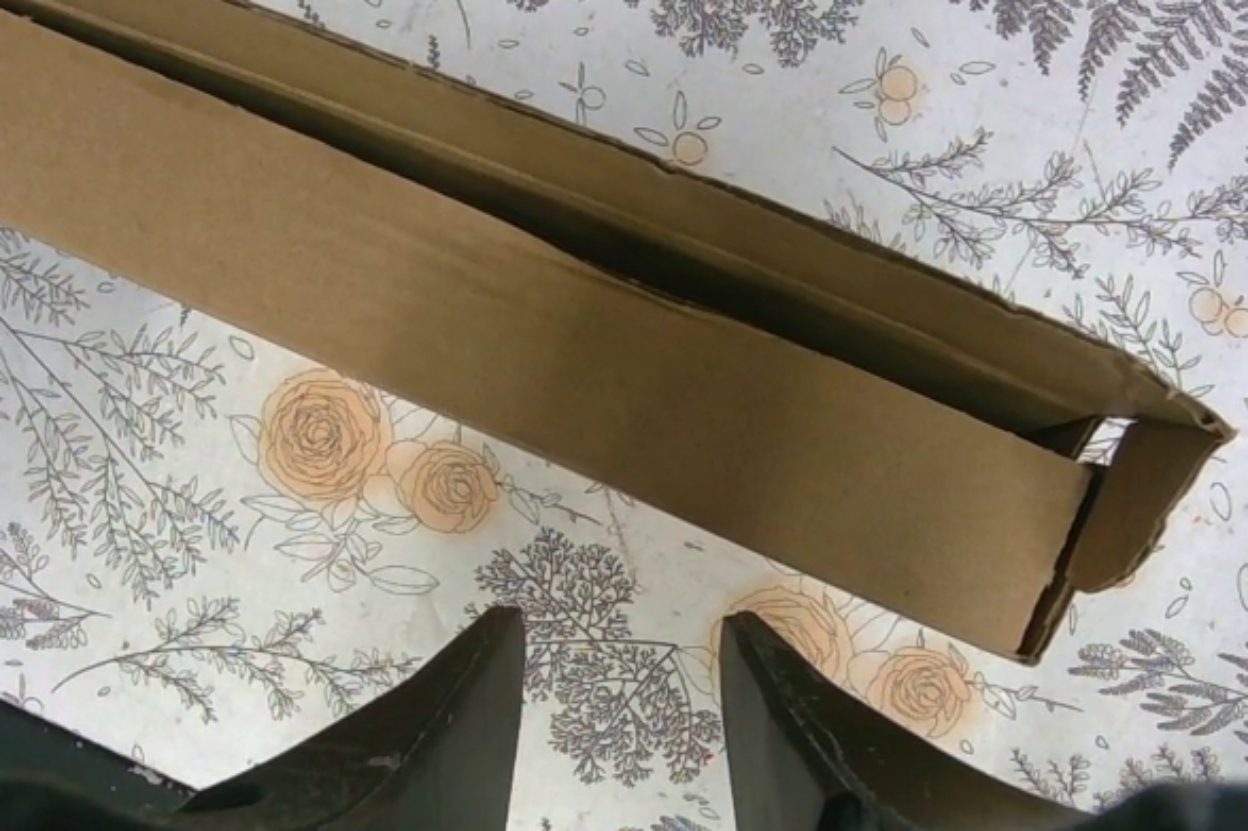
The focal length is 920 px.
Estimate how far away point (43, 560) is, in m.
0.277
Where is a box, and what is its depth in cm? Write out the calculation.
Location: (645, 324)
Edges: (449, 413), (573, 126)
Size in the image = sqrt((573 - 449)^2 + (413 - 126)^2) = 313 px
Physical size: about 4.3 cm
Distance from the camera = focal length * physical size / size in the image = 920 * 4.3 / 313 = 12.6 cm
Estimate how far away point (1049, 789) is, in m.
0.259
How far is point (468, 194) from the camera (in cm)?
13.4
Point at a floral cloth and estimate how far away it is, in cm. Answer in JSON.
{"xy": [162, 530], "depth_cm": 27.4}
